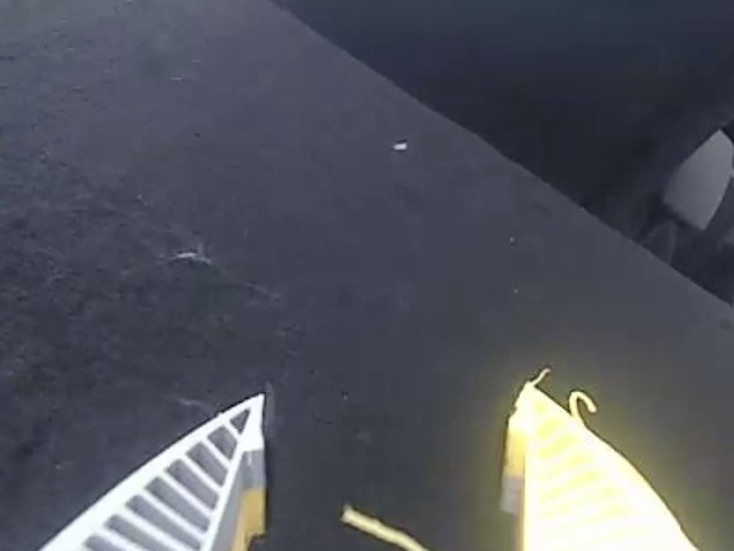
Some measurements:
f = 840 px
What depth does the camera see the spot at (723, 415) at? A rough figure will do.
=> 15 inches
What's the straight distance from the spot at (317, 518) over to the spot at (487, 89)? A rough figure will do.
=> 22 inches
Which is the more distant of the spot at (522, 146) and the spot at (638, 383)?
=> The spot at (522, 146)
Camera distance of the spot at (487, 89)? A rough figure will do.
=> 30 inches
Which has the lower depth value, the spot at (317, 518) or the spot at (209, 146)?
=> The spot at (317, 518)
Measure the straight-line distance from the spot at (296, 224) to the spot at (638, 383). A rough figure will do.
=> 7 inches
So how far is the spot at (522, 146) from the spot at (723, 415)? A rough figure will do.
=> 17 inches
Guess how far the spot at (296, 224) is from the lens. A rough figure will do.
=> 14 inches
